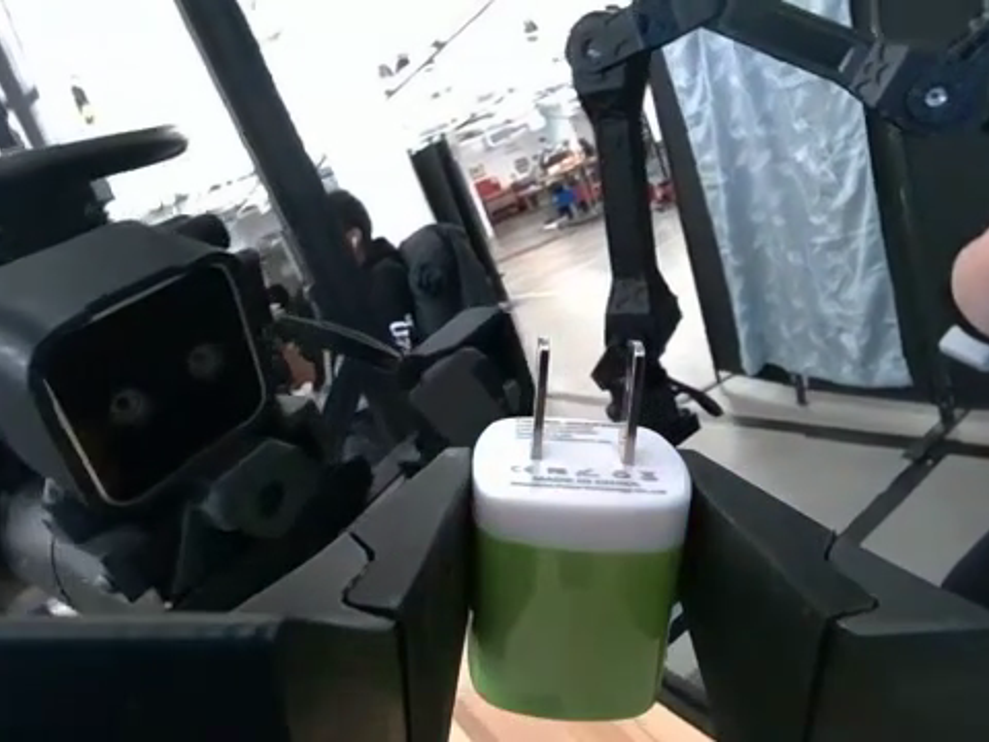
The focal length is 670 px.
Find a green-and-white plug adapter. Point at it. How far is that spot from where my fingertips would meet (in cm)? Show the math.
Where the fingertips would meet: pixel (568, 493), depth ~ 11.0 cm
Green-and-white plug adapter: pixel (577, 567), depth ~ 8.9 cm
Forward = object depth - fingertip depth = 8.9 - 11.0 = -2.1 cm
Right of the fingertips ~ -0.1 cm
Down from the fingertips ~ 0.6 cm
Distance = sqrt(forward**2 + right**2 + down**2) = sqrt((-2.1)**2 + (-0.1)**2 + 0.6**2) = 2.2 cm
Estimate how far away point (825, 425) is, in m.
2.359
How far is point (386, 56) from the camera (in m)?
3.972
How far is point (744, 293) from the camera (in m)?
2.736
